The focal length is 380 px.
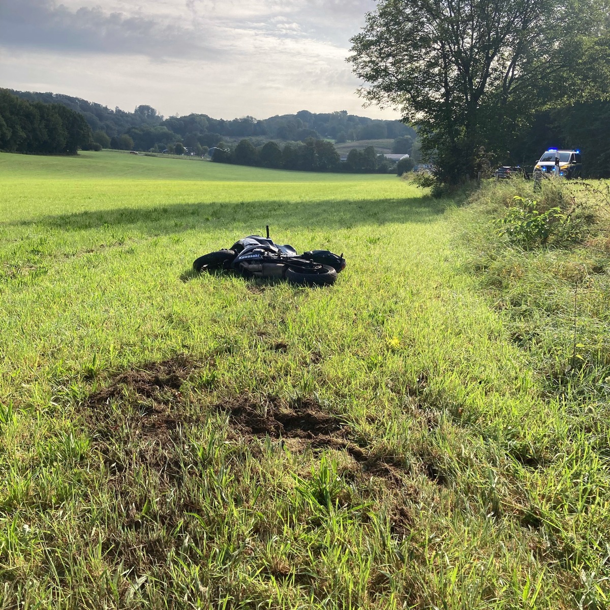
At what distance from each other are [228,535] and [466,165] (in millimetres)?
21588

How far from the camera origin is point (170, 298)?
4434mm

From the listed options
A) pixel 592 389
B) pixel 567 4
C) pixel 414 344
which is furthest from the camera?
pixel 567 4

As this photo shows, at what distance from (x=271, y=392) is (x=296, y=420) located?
1.07 feet

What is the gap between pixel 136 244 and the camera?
7.87 m

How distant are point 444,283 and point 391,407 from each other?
313 cm

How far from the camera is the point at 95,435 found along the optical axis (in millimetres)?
2215

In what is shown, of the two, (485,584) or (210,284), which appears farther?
(210,284)

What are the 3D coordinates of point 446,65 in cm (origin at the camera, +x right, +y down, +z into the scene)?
(720, -1221, 1941)

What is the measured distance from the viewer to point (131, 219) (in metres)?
11.7

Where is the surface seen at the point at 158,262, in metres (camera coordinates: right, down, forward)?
(-2.40, -0.70, 6.25)

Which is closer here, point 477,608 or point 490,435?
point 477,608

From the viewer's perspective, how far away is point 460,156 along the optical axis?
19578 millimetres

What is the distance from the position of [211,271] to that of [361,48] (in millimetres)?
19517

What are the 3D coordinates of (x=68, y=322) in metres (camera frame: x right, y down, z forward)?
(-2.30, 0.17, 3.70)

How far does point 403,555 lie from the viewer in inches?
58.9

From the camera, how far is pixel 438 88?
775 inches

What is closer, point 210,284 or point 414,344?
point 414,344

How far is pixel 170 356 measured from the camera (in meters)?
3.14

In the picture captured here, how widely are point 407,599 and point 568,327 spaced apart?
113 inches

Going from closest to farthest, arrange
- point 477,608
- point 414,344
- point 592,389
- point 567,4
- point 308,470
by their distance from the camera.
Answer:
point 477,608 < point 308,470 < point 592,389 < point 414,344 < point 567,4

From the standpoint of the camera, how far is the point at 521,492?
1801mm

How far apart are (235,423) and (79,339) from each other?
6.10ft
